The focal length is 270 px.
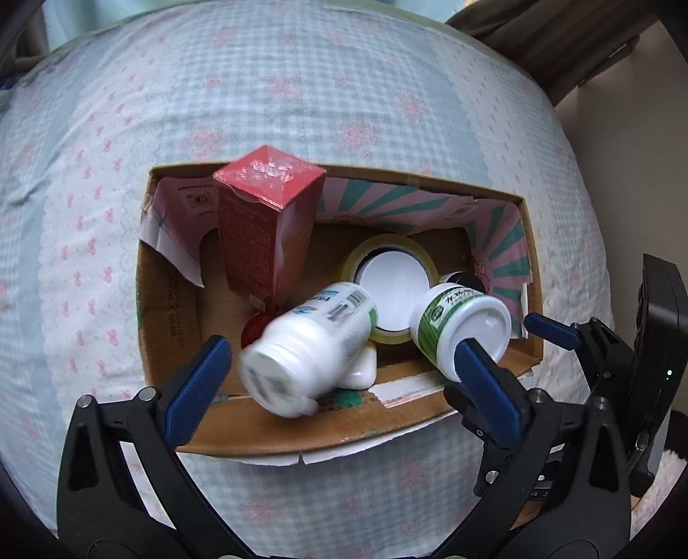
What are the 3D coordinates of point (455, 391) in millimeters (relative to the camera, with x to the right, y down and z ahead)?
(69, 80, 142)

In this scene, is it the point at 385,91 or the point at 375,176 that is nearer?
the point at 375,176

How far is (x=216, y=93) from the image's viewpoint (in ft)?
0.777

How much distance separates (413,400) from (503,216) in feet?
0.653

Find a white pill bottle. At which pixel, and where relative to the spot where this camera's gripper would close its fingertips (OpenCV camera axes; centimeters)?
(310, 348), offset (-1.8, 1.0, 0.2)

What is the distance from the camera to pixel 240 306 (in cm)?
21.4

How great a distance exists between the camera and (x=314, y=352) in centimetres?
13.2

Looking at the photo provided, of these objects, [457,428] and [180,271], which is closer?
[180,271]

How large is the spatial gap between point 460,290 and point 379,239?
3.13 inches

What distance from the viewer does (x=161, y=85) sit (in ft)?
0.709

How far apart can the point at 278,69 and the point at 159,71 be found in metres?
0.170

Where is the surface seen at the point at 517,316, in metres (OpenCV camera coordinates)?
(0.174, 0.053, 0.223)

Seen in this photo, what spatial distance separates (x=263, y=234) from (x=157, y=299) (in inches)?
3.32

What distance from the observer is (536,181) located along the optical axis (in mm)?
378

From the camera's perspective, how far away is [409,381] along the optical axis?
198mm

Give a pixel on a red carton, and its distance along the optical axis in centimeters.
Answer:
[267, 224], 11.1 centimeters

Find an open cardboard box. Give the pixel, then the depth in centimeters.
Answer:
(326, 434), 13.6 centimeters

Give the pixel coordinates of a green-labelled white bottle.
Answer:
(460, 326)

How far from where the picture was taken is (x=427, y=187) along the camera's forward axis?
0.184m

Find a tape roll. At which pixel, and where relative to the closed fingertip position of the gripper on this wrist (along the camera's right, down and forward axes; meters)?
(394,275), offset (0.042, -0.025, 0.090)

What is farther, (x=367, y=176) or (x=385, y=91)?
(x=385, y=91)

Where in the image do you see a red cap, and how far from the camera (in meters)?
[254,329], 0.175 meters

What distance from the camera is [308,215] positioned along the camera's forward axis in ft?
0.443
